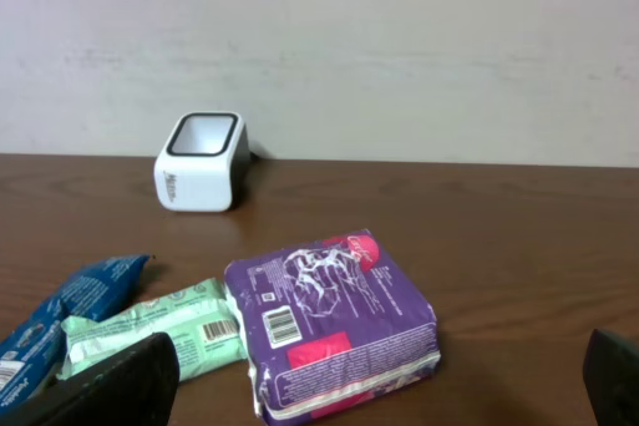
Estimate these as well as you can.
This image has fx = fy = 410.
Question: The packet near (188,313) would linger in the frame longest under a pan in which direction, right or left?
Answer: left

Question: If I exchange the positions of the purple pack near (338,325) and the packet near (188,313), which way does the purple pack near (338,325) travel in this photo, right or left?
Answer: left

